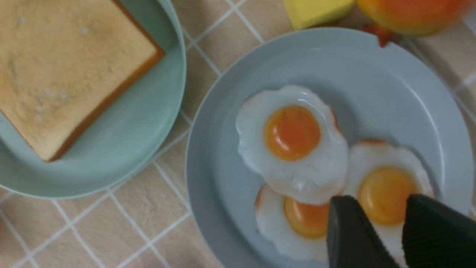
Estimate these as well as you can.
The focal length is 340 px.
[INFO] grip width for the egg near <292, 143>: 9 cm
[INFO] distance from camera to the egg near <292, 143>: 23 cm
